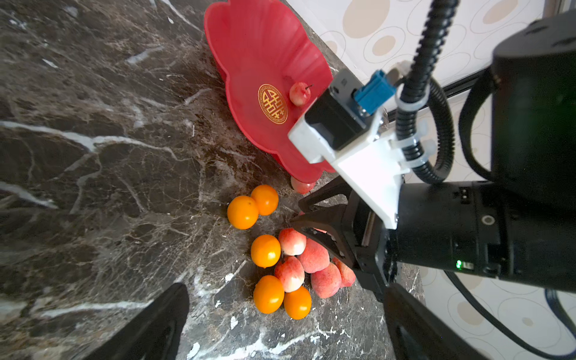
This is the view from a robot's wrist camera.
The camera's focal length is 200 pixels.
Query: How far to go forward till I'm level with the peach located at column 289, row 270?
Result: 95 millimetres
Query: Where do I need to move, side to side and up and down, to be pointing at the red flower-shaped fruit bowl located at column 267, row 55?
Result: left by 28 millimetres; up by 108 millimetres
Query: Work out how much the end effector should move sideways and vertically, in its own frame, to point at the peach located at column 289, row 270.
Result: right by 5 millimetres; down by 97 millimetres
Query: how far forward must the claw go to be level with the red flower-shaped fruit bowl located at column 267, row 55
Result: 304 millimetres
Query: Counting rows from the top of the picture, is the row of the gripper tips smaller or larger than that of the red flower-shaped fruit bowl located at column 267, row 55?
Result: larger
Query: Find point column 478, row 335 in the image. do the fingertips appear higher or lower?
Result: higher
